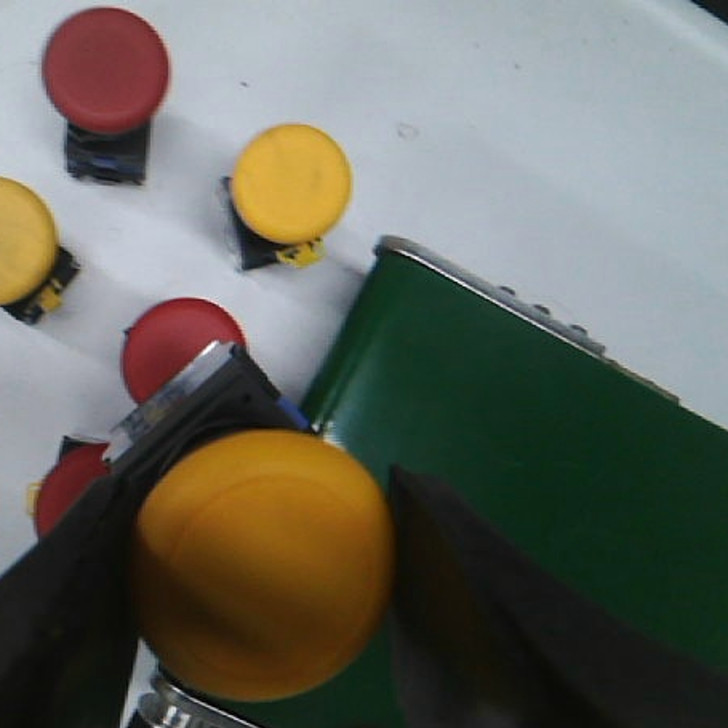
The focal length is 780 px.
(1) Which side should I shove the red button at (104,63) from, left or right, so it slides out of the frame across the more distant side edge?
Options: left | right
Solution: left
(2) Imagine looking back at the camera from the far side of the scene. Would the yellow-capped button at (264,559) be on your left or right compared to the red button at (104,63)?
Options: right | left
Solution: left
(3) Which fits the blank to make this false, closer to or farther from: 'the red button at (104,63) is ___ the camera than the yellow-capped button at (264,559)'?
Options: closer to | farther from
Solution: closer to
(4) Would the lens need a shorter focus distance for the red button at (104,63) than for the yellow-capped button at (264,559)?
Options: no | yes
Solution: no
